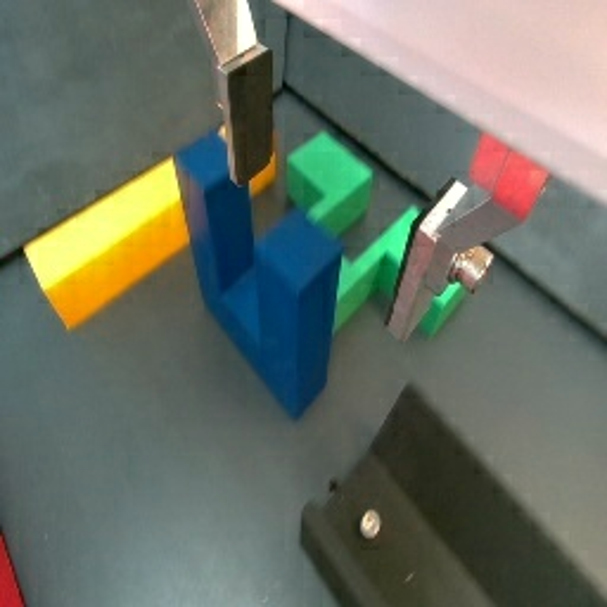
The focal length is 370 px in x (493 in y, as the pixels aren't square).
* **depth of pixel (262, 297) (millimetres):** 190
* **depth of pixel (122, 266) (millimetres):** 275
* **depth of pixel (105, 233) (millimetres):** 263
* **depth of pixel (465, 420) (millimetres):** 241
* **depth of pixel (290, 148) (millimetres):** 373
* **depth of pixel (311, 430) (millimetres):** 236
